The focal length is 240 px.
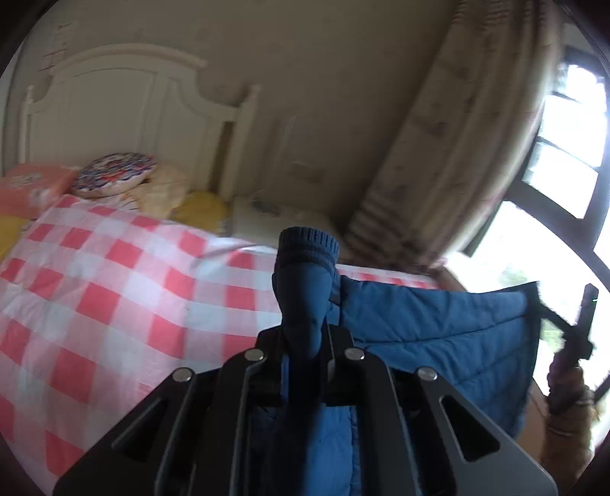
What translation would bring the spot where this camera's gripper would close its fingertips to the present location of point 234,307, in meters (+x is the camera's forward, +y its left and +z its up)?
(0.267, 0.122, -0.064)

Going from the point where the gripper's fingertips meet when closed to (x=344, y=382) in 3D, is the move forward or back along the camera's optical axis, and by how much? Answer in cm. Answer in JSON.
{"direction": "back", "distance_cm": 6.4}

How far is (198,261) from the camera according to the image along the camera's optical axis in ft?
1.470

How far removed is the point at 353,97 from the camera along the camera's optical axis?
3.274 ft

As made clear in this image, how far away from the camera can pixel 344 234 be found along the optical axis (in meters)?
1.211

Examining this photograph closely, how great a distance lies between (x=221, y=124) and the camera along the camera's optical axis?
916 millimetres

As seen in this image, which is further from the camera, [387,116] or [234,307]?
[387,116]

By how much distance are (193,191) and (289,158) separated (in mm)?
504

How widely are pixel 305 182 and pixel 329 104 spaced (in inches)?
17.23

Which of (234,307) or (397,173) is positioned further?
(397,173)

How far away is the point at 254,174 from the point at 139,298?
0.955 m

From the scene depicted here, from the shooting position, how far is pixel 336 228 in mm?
1321

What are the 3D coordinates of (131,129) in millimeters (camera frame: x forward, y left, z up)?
(781, 817, 580)

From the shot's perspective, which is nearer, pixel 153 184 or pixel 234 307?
pixel 234 307

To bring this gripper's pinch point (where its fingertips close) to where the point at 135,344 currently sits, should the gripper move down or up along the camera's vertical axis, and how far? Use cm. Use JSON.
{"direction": "down", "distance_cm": 8.7}

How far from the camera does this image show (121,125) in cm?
75.0

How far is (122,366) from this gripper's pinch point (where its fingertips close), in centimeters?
25.3

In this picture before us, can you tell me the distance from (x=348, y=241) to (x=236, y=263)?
75.1 cm

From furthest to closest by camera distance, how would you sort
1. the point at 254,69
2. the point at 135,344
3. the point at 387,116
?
1. the point at 387,116
2. the point at 254,69
3. the point at 135,344

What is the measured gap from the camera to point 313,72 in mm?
886

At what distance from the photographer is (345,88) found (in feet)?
3.155

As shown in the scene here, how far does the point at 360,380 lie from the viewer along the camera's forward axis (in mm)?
64

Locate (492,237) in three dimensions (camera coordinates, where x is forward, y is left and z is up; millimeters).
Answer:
(957, -996, 75)

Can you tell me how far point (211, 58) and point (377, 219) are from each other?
1.098m

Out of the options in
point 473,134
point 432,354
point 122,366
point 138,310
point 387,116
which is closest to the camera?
point 432,354

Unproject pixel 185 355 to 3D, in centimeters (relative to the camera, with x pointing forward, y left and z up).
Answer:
(28.5, 17.0, -14.9)

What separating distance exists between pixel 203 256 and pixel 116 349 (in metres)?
0.282
